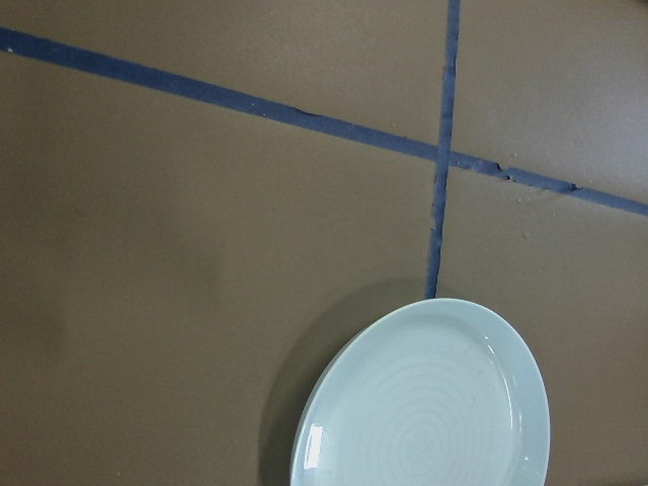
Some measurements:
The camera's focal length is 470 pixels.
(1) Is point column 217, row 176 more remote from the camera than point column 444, row 219?
a) Yes
b) No
Solution: b
(2) What is the distance between the camera and point column 610, row 149?
a) 571 mm
b) 378 mm
Solution: b
(3) Now determine: point column 157, row 179 or point column 396, row 412, which is farther from the camera?
a) point column 157, row 179
b) point column 396, row 412
Solution: b
(4) ok so point column 463, row 33 and point column 325, row 157, which one is further away from the camera in this shot
a) point column 325, row 157
b) point column 463, row 33
Solution: b
